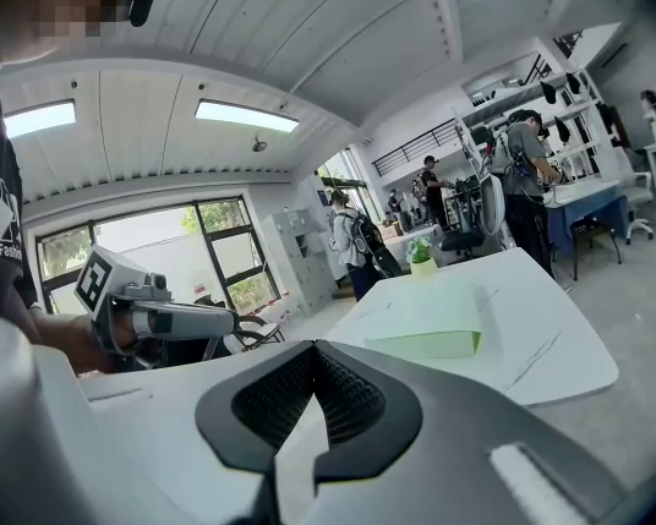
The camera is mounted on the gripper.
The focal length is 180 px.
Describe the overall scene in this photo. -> A wide-angle view shows a bright indoor workspace with large windows, ceiling lights and white tables. A dark-tipped gripper fills the foreground, and another handheld device with a black-and-white patterned block is on the left. Several people stand in the background, some wearing backpacks or similar gear, near desks and shelves.
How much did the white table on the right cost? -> The photo can't show what the table cost.
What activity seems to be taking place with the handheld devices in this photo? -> Operating grippers at a table
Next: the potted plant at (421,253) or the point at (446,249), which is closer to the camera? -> I'd say the potted plant at (421,253).
